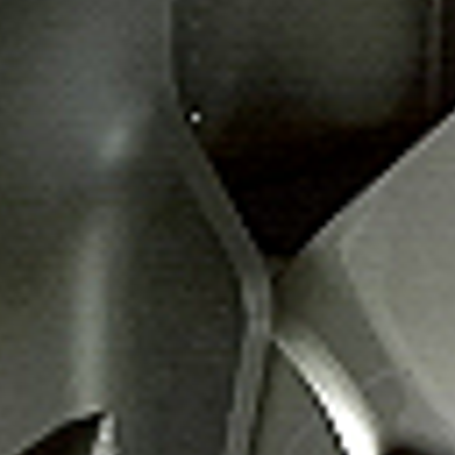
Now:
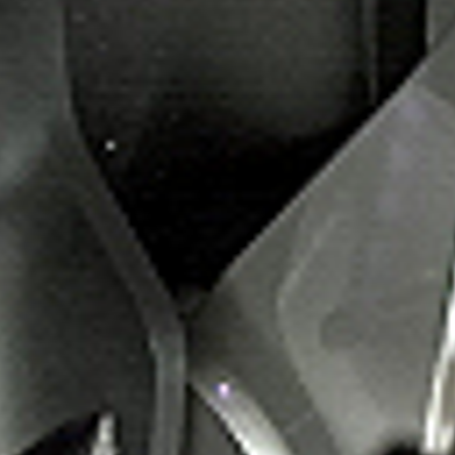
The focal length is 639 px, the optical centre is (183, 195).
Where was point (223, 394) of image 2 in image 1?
[305, 351]
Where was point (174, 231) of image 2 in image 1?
[243, 209]
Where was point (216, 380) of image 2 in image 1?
[299, 338]
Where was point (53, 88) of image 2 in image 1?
[163, 60]
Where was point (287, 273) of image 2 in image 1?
[375, 241]
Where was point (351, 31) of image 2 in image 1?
[418, 34]
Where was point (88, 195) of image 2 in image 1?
[189, 160]
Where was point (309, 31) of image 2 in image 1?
[379, 31]
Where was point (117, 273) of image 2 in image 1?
[215, 232]
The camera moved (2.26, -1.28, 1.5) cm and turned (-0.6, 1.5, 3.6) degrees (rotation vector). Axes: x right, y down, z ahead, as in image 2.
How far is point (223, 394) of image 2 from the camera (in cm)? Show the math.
Match in image 1: (305, 351)
Lens distortion: small
Corrected for the turn = (305, 351) rotated by (0.6, -1.5, -3.6) degrees = (297, 336)
Disparity in x = 297 - 223 = 74 px
Pixels from centre = 297 - 183 = 114 px
Depth = (focal length * move right - pixels from centre * move ahead) / disparity = (639 * 2.26 - 114 * 1.5) / 74 = (1444.14 - 171) / 74 = 1273.14 / 74 = 17.2 cm
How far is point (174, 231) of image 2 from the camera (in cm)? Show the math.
Match in image 1: (243, 209)
Lens distortion: small
Corrected for the turn = (243, 209) rotated by (0.6, -1.5, -3.6) degrees = (227, 199)
Disparity in x = 227 - 174 = 53 px
Pixels from centre = 227 - 183 = 44 px
Depth = (focal length * move right - pixels from centre * move ahead) / disparity = (639 * 2.26 - 44 * 1.5) / 53 = (1444.14 - 66) / 53 = 1378.14 / 53 = 26.0 cm
